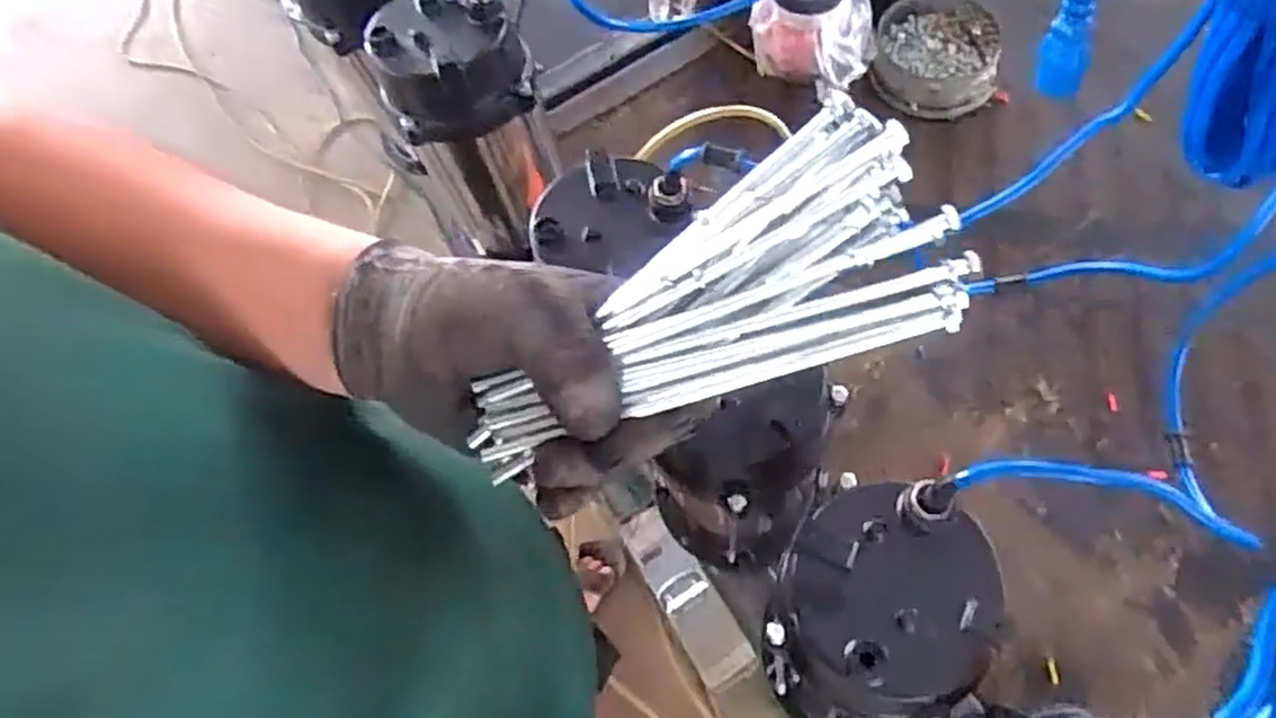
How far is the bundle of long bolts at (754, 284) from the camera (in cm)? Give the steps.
Edges: (496, 478), (909, 139)
True span ~ 21.3 cm
Apparent span = sqrt((909 - 496)**2 + (478 - 139)**2) = 534 px
Focal length ~ 810 px
Depth = focal length * true span / apparent span = 810 * 21.3 / 534 = 32.3 cm
